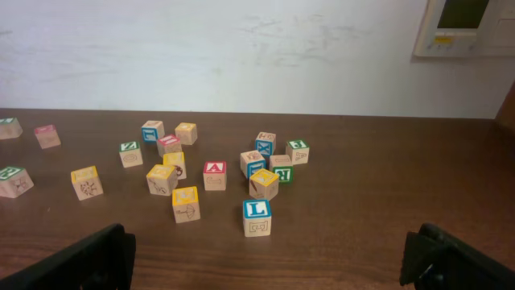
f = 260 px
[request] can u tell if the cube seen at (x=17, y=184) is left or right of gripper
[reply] That's left.
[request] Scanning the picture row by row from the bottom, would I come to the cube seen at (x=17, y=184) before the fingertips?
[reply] No.
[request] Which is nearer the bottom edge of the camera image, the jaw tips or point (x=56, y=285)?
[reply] Point (x=56, y=285) is nearer the bottom of the camera image than the jaw tips.
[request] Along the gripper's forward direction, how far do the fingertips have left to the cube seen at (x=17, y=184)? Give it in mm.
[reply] About 231 mm along the axis.
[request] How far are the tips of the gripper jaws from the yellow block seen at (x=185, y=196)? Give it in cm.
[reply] roughly 24.4 cm
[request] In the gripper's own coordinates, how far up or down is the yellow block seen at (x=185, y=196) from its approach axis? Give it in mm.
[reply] Move 121 mm down.
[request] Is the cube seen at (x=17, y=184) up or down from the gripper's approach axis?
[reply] The gripper should go down.
